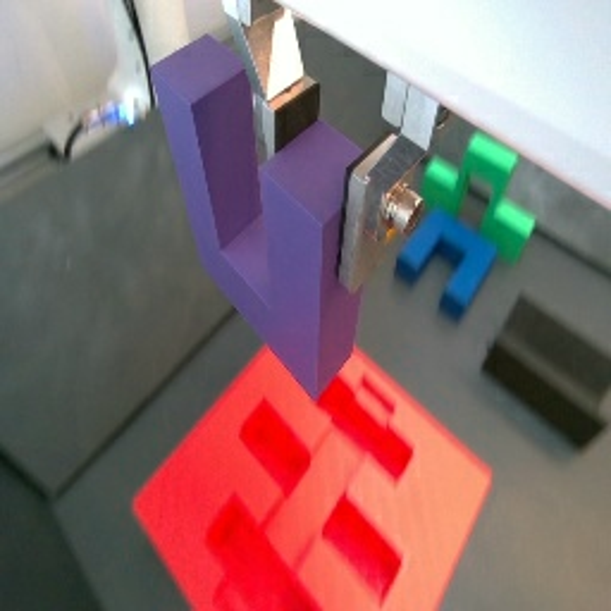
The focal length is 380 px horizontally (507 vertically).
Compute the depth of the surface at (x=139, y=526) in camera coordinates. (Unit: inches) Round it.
approx. 15 in
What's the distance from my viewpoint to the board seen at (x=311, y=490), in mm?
approx. 343 mm
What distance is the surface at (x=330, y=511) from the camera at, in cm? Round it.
approx. 33 cm
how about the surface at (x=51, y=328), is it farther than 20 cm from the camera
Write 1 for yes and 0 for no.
1
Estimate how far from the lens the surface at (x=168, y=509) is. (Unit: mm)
approx. 324 mm
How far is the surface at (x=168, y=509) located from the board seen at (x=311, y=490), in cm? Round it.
approx. 13 cm
